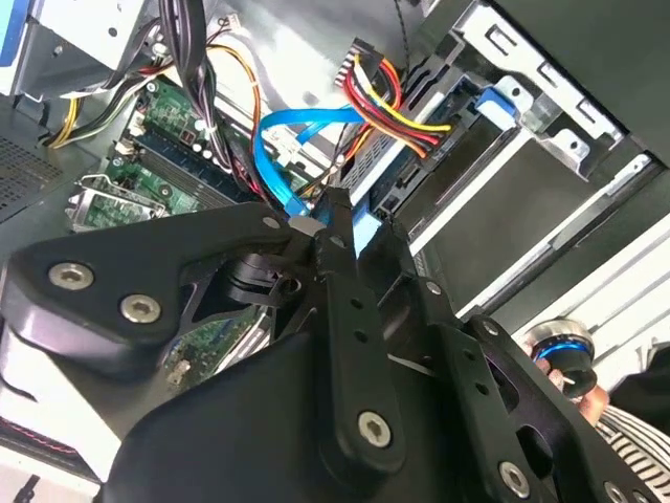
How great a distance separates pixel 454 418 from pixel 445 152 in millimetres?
126

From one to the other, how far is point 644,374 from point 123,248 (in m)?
0.838

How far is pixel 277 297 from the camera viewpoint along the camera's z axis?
0.358 ft

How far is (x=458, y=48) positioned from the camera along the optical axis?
0.196m

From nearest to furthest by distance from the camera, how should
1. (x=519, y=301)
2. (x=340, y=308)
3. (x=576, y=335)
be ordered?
1. (x=340, y=308)
2. (x=519, y=301)
3. (x=576, y=335)

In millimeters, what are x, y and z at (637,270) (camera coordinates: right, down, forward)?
(288, 20, 389)

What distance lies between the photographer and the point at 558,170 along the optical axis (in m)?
0.234

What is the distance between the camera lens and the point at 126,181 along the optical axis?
34.0 centimetres

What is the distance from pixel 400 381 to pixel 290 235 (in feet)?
0.157

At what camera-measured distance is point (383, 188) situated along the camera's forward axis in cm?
20.2

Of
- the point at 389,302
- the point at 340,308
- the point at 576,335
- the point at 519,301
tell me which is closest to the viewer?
the point at 340,308

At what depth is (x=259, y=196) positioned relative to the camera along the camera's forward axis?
0.298m

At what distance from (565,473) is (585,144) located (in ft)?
0.459

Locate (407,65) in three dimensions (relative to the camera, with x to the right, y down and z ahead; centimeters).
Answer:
(5.3, -13.0, 29.2)

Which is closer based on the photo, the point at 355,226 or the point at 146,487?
the point at 146,487

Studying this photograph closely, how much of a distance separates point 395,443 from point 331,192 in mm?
102

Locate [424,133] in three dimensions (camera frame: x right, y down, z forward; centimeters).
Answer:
(3.9, -4.9, 17.7)

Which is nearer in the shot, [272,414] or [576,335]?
[272,414]

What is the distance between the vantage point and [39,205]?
0.935ft

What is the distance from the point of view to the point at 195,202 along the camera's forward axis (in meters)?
0.354

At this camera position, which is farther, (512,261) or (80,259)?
(512,261)

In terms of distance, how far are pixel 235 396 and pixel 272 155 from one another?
24.4 cm

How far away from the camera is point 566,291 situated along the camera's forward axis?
0.194 meters
